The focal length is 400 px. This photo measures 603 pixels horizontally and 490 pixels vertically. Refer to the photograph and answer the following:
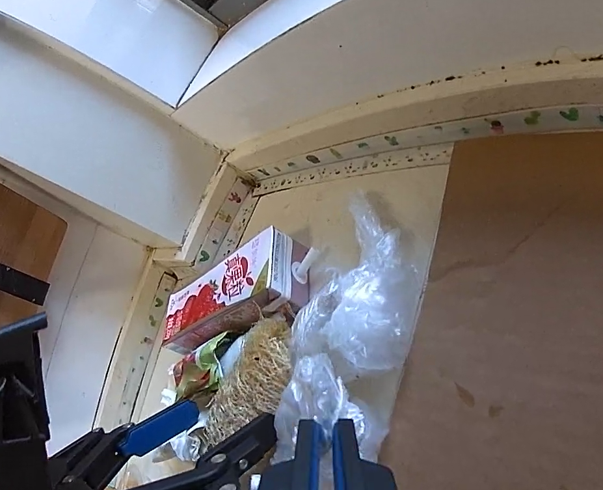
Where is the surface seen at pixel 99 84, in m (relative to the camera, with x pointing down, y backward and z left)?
(-0.152, -0.308, 0.179)

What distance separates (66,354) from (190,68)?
315 millimetres

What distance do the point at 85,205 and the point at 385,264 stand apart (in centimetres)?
28.2

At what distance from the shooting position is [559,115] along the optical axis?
0.581 ft

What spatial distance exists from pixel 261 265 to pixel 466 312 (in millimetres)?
134

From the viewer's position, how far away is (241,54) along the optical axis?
26.7 cm

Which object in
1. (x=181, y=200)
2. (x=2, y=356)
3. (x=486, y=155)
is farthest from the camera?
(x=181, y=200)

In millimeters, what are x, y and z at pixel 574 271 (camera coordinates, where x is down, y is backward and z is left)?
(6, -144, -118)

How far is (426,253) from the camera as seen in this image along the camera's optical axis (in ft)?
0.71

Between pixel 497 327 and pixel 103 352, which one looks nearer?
pixel 497 327

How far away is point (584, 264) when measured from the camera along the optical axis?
0.14 meters

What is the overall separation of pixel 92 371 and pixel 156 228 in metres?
0.18

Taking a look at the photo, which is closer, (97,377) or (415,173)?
(415,173)

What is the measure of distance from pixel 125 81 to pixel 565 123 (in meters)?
0.34

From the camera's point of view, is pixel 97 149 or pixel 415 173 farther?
pixel 97 149

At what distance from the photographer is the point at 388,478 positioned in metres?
0.09

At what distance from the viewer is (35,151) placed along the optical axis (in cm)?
27.6

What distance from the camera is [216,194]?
376 mm

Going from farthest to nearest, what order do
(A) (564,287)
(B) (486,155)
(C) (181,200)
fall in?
1. (C) (181,200)
2. (B) (486,155)
3. (A) (564,287)

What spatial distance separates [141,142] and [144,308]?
7.12 inches

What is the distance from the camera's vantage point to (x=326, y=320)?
0.18m

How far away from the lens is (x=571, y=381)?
0.407ft

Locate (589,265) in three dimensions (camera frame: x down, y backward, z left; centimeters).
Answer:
(0.2, -14.0, -12.3)
